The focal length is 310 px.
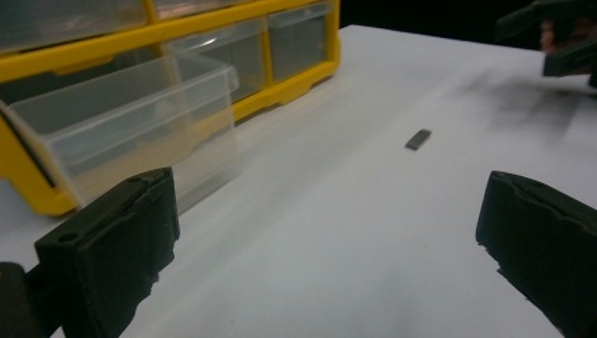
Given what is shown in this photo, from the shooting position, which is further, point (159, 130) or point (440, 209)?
point (440, 209)

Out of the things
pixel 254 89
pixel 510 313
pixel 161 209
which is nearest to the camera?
pixel 161 209

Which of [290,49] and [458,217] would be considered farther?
[290,49]

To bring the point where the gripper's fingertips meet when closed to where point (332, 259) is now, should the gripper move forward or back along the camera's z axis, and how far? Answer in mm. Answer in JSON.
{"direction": "forward", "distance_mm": 92}

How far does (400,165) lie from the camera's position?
0.283 metres

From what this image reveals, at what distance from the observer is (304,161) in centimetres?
29.5

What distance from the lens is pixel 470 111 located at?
0.355 metres

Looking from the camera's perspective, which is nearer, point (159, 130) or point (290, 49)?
point (159, 130)

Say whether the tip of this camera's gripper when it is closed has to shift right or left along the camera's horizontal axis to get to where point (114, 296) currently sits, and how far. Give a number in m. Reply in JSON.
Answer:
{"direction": "left", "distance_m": 0.047}

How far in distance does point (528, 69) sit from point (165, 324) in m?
0.548

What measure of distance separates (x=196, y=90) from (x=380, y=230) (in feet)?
0.525

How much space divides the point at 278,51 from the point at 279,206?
205 mm

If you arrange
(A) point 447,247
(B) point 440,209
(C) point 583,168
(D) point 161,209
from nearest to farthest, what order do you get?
(D) point 161,209, (A) point 447,247, (B) point 440,209, (C) point 583,168

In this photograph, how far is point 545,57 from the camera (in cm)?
28.6

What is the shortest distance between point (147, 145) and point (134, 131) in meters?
0.017

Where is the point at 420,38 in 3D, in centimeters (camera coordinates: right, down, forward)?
(23.6, -25.3, 58.9)

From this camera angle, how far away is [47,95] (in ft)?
0.627

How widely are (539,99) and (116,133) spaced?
453mm

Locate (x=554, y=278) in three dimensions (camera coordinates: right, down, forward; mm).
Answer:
(56, 24, 67)

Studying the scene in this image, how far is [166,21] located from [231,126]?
0.109 meters

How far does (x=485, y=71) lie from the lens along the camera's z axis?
17.71 inches

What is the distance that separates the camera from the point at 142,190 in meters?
0.075

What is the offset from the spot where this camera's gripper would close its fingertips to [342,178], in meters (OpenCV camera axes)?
(0.030, 0.000, 0.158)

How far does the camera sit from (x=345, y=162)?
29.0cm

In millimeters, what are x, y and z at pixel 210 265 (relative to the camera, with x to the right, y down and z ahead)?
(-60, 65, 206)

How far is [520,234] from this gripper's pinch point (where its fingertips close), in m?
0.060

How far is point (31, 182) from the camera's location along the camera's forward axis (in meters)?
0.216
